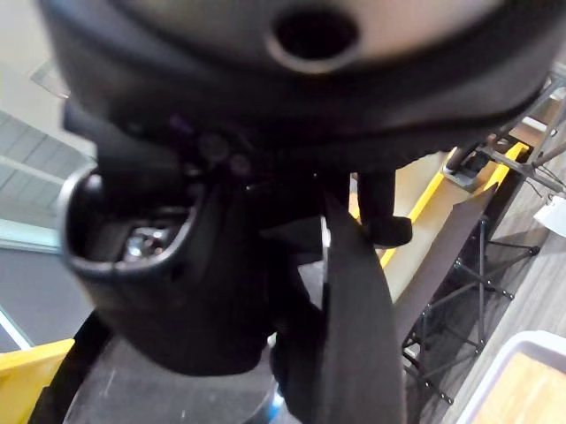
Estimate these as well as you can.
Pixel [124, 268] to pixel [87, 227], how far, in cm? Roughly 1.7 centimeters
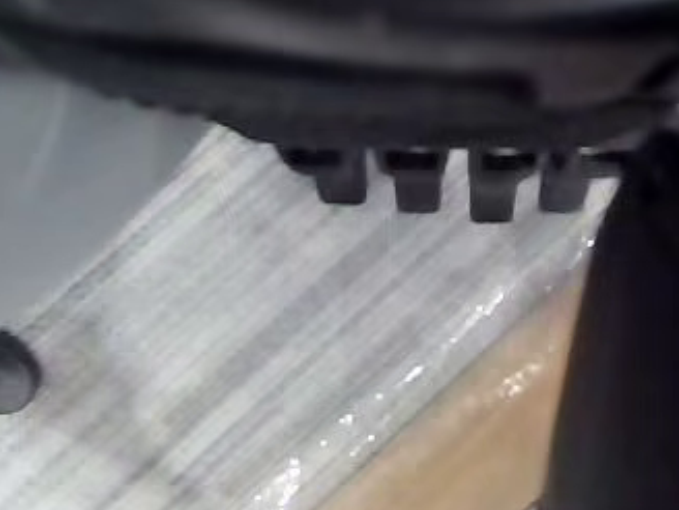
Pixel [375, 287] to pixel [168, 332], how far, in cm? Roughly 21.7 centimeters
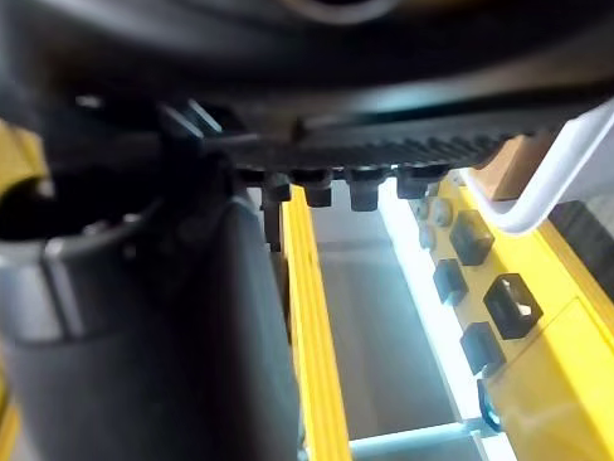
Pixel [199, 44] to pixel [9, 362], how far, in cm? Roughly 4.7 centimeters
